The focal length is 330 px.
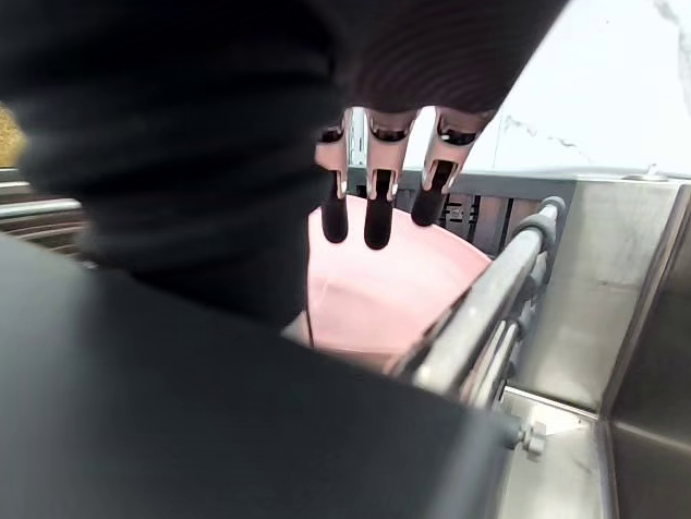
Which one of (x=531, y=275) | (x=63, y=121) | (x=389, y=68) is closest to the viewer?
(x=63, y=121)

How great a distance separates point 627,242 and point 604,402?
135 mm

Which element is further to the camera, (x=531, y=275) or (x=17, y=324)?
(x=531, y=275)

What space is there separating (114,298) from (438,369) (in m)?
0.057

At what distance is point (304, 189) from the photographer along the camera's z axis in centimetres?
5.8

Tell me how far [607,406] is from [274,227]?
1.116ft

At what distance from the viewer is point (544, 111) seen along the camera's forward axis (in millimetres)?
406

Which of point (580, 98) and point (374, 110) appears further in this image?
point (580, 98)

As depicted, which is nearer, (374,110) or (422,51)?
(422,51)

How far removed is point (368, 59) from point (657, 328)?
295 millimetres

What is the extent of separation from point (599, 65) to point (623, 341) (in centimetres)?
30.9

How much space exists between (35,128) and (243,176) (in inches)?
1.22

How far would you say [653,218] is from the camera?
0.781ft

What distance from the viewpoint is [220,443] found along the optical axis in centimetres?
3.7

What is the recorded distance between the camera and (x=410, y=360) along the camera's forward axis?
6.6 cm

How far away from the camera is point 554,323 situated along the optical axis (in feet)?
0.909

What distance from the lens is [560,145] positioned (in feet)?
1.321

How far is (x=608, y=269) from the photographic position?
0.253 meters

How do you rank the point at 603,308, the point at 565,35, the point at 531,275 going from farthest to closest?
the point at 565,35 → the point at 603,308 → the point at 531,275

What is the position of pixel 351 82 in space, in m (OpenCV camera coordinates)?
(0.001, -0.034, 0.065)

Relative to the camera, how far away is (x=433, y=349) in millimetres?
68

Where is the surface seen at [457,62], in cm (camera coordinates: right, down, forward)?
(2.1, -3.8, 6.5)

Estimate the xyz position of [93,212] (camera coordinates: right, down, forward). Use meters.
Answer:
(-0.043, -0.008, 0.054)
